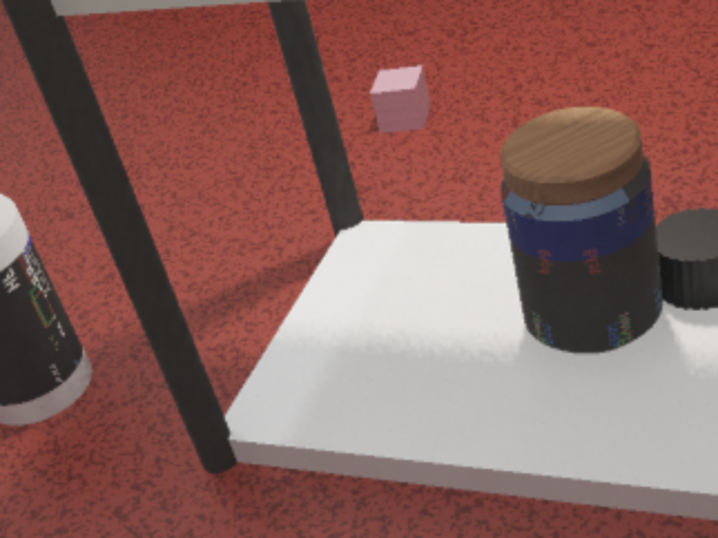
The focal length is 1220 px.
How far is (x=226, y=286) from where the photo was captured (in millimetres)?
741

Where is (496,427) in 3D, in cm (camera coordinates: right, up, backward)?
(6.4, -7.4, -56.5)

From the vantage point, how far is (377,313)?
0.66 metres

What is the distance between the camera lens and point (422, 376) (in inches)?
23.88

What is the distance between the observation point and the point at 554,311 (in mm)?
576

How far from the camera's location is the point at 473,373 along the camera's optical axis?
1.965 feet

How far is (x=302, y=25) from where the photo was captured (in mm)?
661

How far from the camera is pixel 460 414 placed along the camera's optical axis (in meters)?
0.58

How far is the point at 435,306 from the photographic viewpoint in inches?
25.59
